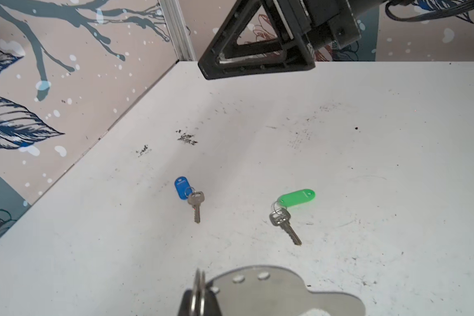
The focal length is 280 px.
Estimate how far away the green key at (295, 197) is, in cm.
36.8
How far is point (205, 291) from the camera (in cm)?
8.9
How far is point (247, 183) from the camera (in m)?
0.423
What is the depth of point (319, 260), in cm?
31.4
